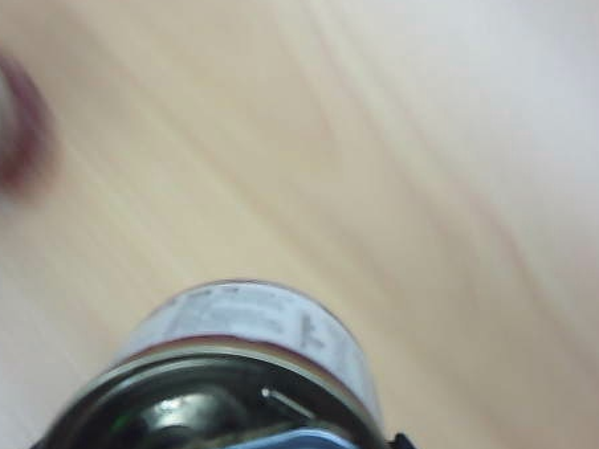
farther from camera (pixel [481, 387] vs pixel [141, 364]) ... pixel [481, 387]
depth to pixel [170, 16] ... 201 millimetres
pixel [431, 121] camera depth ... 204 millimetres
